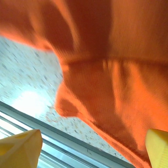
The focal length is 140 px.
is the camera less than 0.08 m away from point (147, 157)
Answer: No.
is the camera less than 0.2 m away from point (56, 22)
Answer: Yes.
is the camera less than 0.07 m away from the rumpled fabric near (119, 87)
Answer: No.
